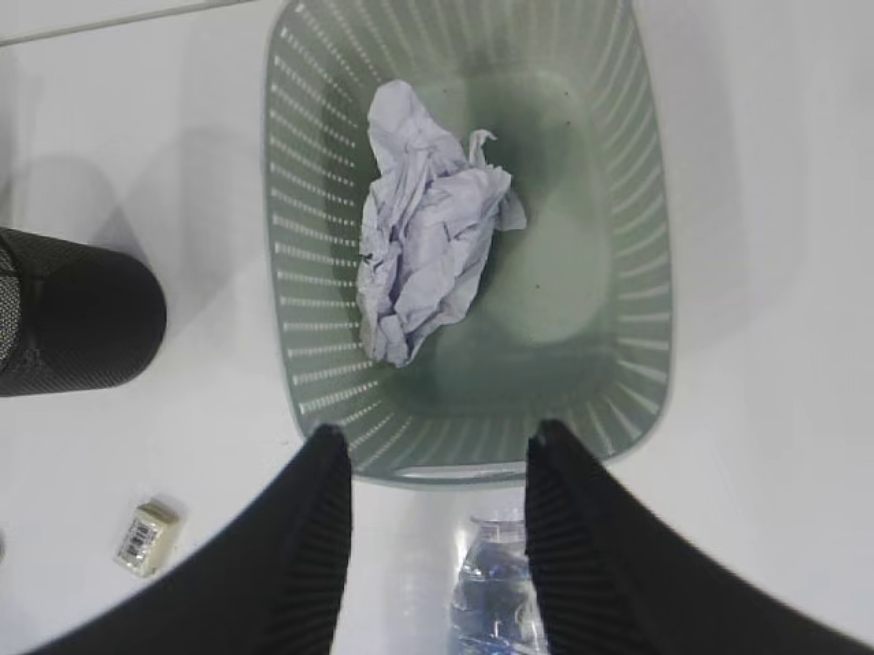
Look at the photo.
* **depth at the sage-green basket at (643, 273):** 0.285 m.
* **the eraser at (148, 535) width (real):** 0.025 m.
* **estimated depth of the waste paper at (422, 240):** 0.311 m.
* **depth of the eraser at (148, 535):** 0.362 m.
